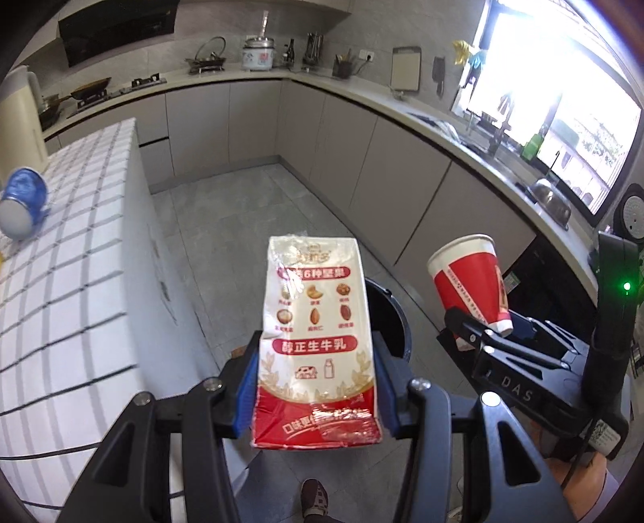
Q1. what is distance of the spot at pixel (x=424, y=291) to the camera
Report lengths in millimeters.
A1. Approximately 1168 millimeters.

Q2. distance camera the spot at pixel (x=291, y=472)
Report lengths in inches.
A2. Approximately 27.2 inches.

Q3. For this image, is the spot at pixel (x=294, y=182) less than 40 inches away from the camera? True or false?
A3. False.

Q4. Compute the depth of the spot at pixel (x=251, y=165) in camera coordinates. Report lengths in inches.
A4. Approximately 71.5 inches.

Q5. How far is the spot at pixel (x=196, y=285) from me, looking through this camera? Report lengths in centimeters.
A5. Approximately 111.3 centimeters.

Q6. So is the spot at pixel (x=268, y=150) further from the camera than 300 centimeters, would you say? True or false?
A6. False.

